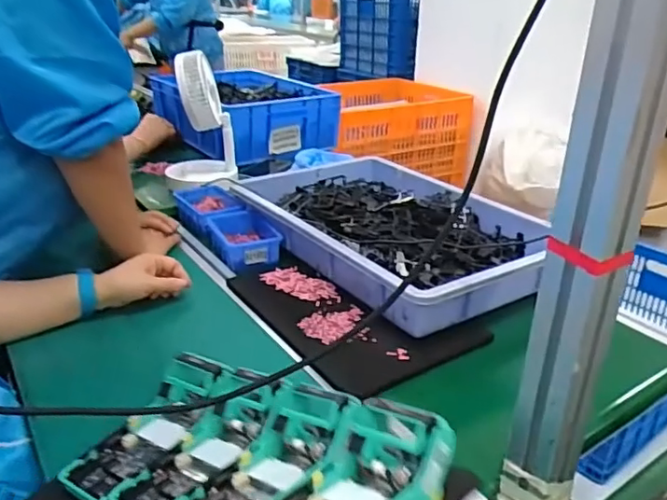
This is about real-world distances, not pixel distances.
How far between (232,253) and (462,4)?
162.4 cm

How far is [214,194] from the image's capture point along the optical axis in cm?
119.9

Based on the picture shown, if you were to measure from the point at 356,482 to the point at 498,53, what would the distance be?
82.59 inches

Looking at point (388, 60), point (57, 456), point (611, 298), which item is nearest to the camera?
point (611, 298)

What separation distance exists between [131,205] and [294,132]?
67.1cm

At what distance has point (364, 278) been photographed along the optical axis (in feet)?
2.712

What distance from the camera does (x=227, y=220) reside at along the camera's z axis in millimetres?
1078

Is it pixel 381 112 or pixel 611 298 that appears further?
pixel 381 112

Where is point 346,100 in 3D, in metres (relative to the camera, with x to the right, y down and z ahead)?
(0.048, -0.552, 2.147)

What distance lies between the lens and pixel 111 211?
82.8 cm

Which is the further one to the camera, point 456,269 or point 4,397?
point 456,269

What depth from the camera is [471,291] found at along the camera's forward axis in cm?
80.0

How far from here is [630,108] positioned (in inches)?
13.24

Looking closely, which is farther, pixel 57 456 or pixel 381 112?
pixel 381 112

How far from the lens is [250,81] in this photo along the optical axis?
170.5cm

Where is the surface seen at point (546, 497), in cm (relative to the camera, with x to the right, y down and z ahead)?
(16.9, 19.7, 46.4)

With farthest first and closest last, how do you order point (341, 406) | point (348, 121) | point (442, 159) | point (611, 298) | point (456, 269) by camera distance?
1. point (442, 159)
2. point (348, 121)
3. point (456, 269)
4. point (341, 406)
5. point (611, 298)

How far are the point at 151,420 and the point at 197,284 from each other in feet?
1.182

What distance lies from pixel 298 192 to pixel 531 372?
2.442 feet

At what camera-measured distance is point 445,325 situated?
31.65 inches

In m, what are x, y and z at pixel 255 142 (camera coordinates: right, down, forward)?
(-0.190, -0.261, 1.414)

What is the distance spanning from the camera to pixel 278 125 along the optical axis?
4.637ft

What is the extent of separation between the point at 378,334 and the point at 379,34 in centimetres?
181.1
